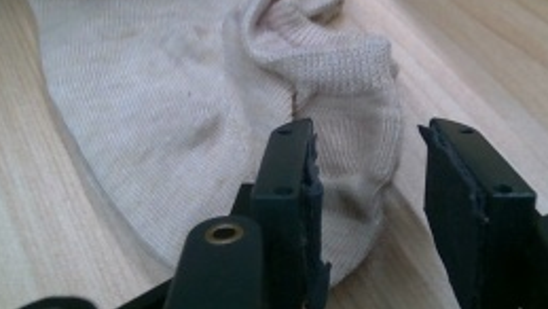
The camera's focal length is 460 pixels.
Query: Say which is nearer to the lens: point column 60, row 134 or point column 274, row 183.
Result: point column 274, row 183
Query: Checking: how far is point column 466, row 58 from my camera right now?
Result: 13.0 cm
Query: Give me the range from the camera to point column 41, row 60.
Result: 13.2 cm
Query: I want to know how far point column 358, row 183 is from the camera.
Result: 9.8 cm
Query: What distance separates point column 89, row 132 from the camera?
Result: 11.4 cm
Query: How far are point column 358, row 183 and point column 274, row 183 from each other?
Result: 3.4 cm
